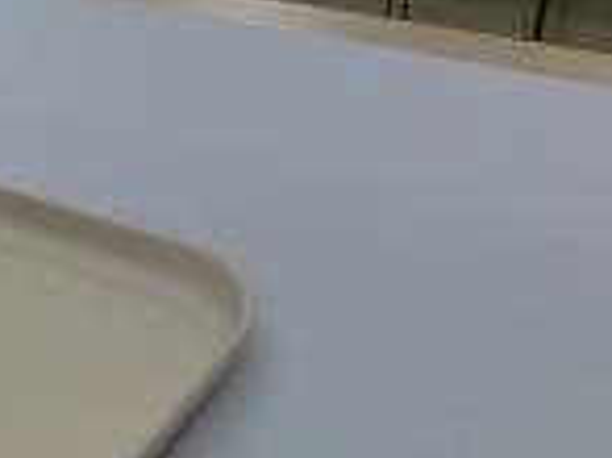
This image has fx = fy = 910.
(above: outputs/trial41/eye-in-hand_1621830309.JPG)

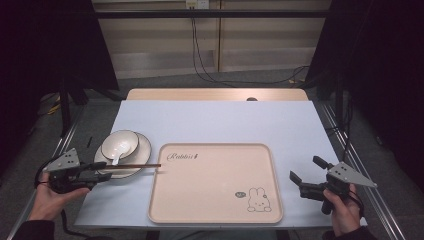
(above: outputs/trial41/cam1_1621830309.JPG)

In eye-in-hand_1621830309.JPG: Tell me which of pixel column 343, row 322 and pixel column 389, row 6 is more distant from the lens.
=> Pixel column 389, row 6.
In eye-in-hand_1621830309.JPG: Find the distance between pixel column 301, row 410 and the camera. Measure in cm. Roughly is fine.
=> Approximately 24 centimetres.
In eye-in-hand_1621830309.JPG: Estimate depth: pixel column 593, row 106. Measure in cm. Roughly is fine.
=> Approximately 42 centimetres.
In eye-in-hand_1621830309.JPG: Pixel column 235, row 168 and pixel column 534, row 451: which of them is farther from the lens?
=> Pixel column 235, row 168.
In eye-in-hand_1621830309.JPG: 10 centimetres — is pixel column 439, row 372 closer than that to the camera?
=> No.
